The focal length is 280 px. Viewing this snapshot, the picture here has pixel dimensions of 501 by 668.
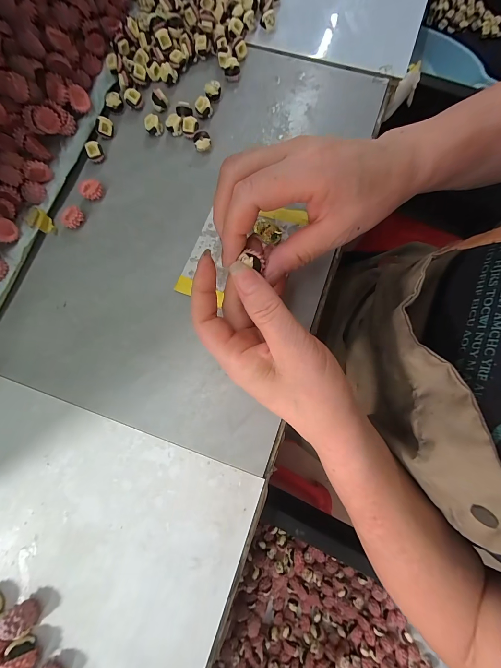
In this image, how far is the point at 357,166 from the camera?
0.518 ft

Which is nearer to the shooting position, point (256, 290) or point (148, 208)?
point (256, 290)

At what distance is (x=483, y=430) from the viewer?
0.159 meters

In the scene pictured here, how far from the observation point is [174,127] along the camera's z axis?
272mm

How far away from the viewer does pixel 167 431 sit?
0.753ft

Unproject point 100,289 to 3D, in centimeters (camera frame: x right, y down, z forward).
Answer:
(-13.6, -4.0, 25.3)

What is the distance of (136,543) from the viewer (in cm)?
21.5

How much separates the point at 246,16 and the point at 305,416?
1.295ft

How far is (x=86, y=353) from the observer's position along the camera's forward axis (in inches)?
9.52

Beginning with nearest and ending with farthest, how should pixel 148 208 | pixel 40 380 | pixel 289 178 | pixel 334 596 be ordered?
pixel 289 178 → pixel 40 380 → pixel 148 208 → pixel 334 596

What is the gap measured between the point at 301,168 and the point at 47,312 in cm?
24.4

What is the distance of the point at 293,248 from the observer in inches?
7.01

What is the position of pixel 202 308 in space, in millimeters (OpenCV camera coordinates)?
(-31, -16, 182)

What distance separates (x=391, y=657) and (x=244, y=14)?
0.871m

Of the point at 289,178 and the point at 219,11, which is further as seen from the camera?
the point at 219,11

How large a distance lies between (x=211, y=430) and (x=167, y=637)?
146 mm

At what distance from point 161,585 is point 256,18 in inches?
21.23

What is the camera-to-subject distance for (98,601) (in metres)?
0.207

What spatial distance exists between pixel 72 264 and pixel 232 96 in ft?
0.766

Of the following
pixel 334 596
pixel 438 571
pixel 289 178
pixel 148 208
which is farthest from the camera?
pixel 334 596

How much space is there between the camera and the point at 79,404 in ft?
0.774

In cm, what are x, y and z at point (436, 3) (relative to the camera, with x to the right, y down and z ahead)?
(35.9, -63.7, 53.7)
